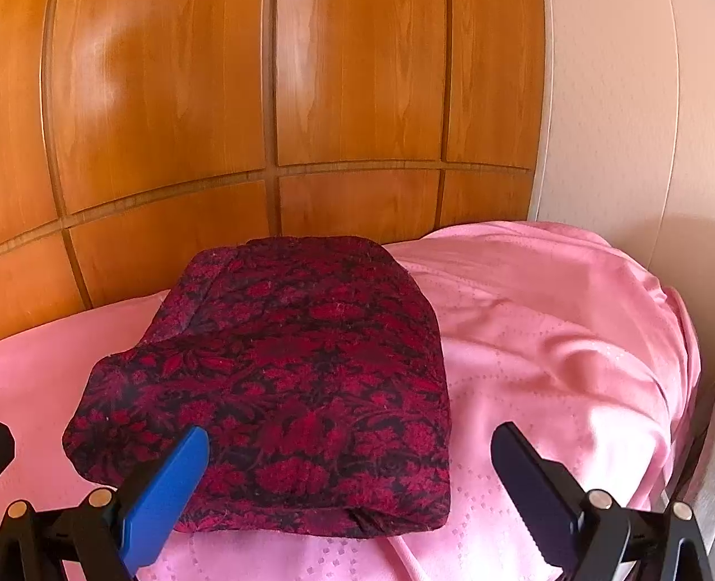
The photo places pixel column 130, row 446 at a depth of 0.12 metres.
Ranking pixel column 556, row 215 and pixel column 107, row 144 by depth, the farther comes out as pixel column 556, row 215.
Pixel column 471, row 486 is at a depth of 0.20 metres.
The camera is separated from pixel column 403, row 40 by 0.58 metres.
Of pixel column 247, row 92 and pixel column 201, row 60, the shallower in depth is pixel column 201, row 60.
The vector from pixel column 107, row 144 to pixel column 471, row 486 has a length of 0.63 metres.
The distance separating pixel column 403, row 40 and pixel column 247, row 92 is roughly 0.35 metres.
